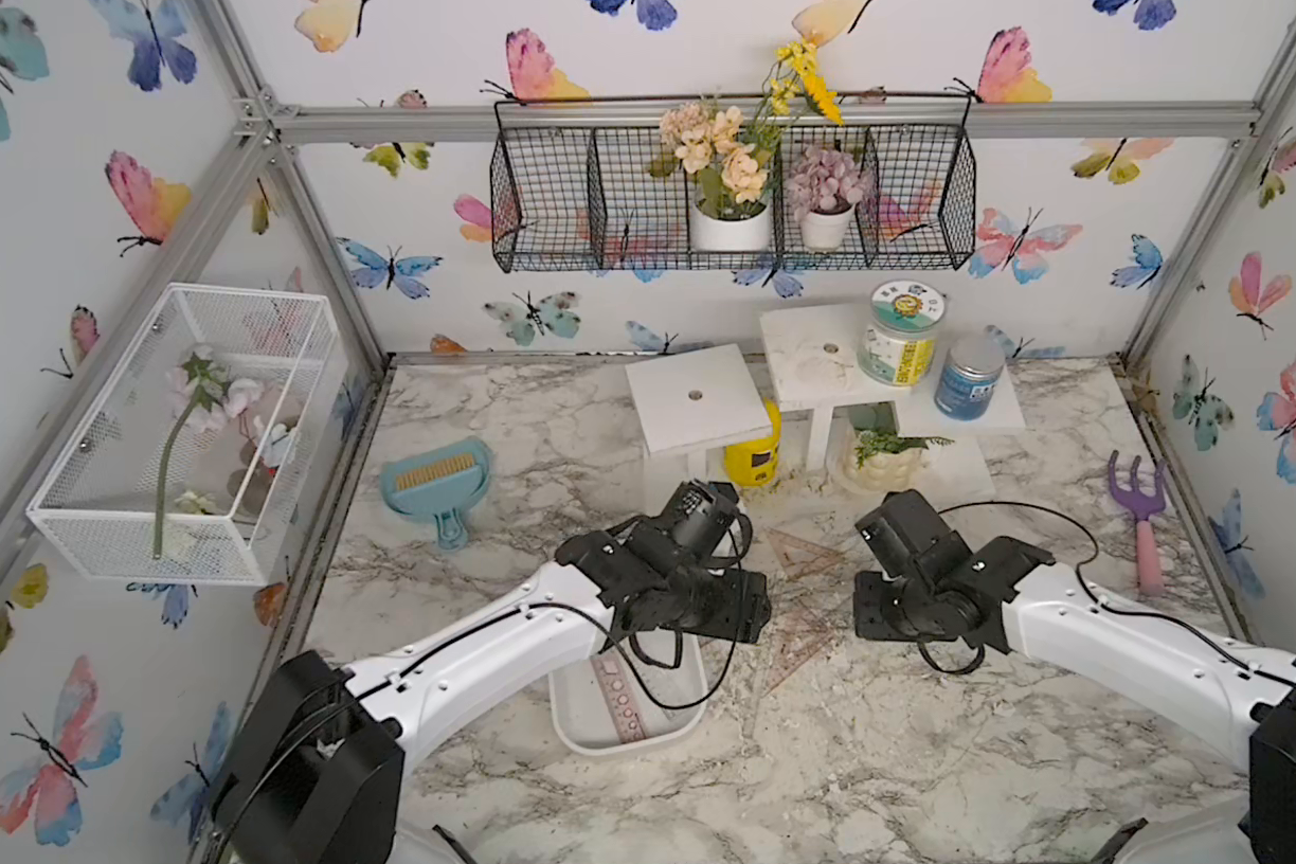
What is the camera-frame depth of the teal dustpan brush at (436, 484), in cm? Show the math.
Real size ≈ 14.5 cm
Opposite edges: (383, 498), (490, 469)
Size in pixels = sqrt((490 - 383)^2 + (498 - 469)^2) = 111 px
Focal length ≈ 800 px
Depth = focal length * real size / size in pixels = 800 * 14.5 / 111 = 104.5 cm
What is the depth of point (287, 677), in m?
0.447
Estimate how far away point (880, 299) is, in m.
0.854
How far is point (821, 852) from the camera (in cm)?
80.3
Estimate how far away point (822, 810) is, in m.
0.828
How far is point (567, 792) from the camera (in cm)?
83.9
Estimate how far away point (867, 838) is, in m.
0.813
